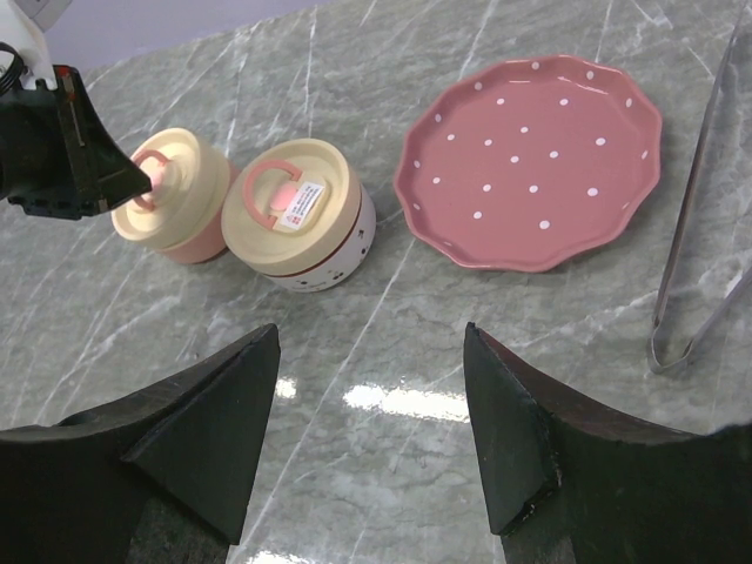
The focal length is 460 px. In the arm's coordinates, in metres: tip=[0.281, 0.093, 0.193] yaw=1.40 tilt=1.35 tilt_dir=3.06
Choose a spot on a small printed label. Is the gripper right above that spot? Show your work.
Small printed label: pixel (309, 193)
Going straight down, the gripper lands at: (488, 422)
Error right in the image ~ -0.107 m
Error up in the image ~ 0.165 m
Image right, in the arm's axes = (cos(yaw), sin(yaw)) = (cos(1.40), sin(1.40)) = (0.170, 0.985)
Image up, in the arm's axes = (-sin(yaw), cos(yaw)) = (-0.985, 0.170)
Move = error right * image right + error up * image up = -0.107 * (0.170, 0.985) + 0.165 * (-0.985, 0.170) = (-0.181, -0.077) m
Goal = tip + move = (0.281, 0.093) + (-0.181, -0.077) = (0.100, 0.016) m
Distance to move = sqrt((-0.181)**2 + (-0.077)**2) = 0.197 m
Lined up (within 0.02 m)? 0.197 >= 0.02, so no
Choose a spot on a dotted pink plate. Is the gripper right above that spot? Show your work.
Dotted pink plate: pixel (531, 163)
Going straight down, the gripper lands at: (488, 422)
Error right in the image ~ 0.054 m
Error up in the image ~ 0.189 m
Image right, in the arm's axes = (cos(yaw), sin(yaw)) = (cos(1.40), sin(1.40)) = (0.170, 0.985)
Image up, in the arm's axes = (-sin(yaw), cos(yaw)) = (-0.985, 0.170)
Move = error right * image right + error up * image up = 0.054 * (0.170, 0.985) + 0.189 * (-0.985, 0.170) = (-0.177, 0.085) m
Goal = tip + move = (0.281, 0.093) + (-0.177, 0.085) = (0.104, 0.178) m
Distance to move = sqrt((-0.177)**2 + 0.085**2) = 0.196 m
Lined up (within 0.02 m)? 0.196 >= 0.02, so no
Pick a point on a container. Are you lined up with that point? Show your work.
Container: pixel (299, 216)
Going straight down, the gripper lands at: (488, 422)
Error right in the image ~ -0.114 m
Error up in the image ~ 0.146 m
Image right, in the arm's axes = (cos(yaw), sin(yaw)) = (cos(1.40), sin(1.40)) = (0.170, 0.985)
Image up, in the arm's axes = (-sin(yaw), cos(yaw)) = (-0.985, 0.170)
Move = error right * image right + error up * image up = -0.114 * (0.170, 0.985) + 0.146 * (-0.985, 0.170) = (-0.163, -0.087) m
Goal = tip + move = (0.281, 0.093) + (-0.163, -0.087) = (0.118, 0.006) m
Distance to move = sqrt((-0.163)**2 + (-0.087)**2) = 0.185 m
Lined up (within 0.02 m)? 0.185 >= 0.02, so no
